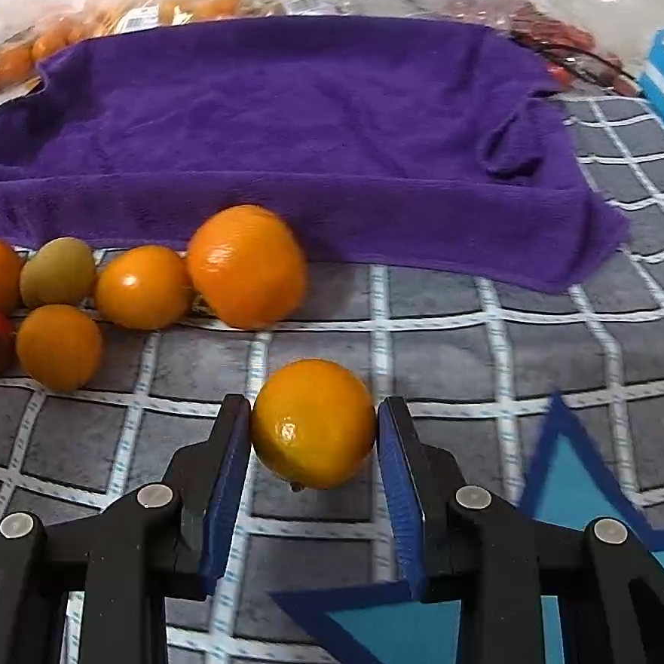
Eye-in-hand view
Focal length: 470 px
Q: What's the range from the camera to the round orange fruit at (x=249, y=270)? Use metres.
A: 0.150 metres
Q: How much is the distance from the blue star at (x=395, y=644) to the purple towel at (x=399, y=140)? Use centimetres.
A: 22.1 centimetres
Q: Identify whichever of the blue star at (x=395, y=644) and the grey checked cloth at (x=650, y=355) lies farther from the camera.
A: the grey checked cloth
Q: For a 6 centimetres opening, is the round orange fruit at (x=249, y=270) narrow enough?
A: yes
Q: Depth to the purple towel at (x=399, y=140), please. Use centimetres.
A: 23.3 centimetres
